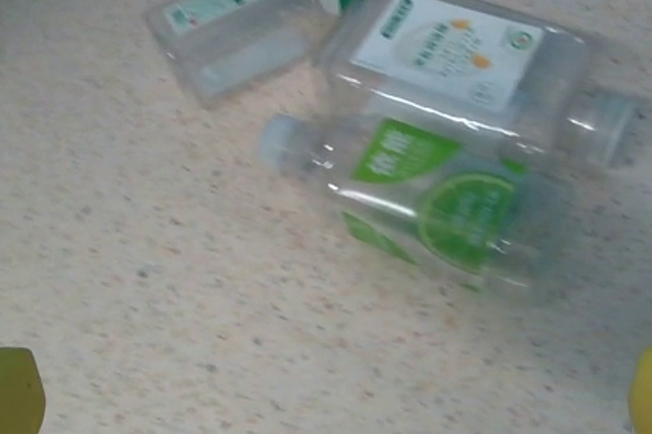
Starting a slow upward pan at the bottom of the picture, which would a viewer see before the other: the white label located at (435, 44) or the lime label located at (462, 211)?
the lime label
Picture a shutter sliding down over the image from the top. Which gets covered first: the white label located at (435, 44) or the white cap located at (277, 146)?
the white label
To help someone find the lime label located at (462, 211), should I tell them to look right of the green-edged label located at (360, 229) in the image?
yes
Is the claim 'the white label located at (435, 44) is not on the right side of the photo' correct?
no
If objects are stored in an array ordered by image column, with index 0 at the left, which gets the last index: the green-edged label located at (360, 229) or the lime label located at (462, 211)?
the lime label
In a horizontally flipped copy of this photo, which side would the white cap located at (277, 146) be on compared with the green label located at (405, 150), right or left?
right
